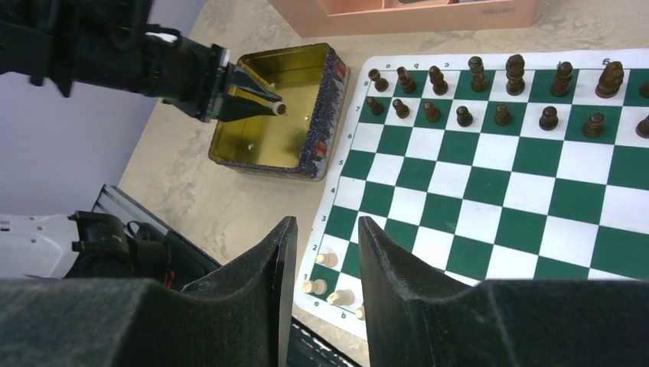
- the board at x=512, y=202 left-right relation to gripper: right
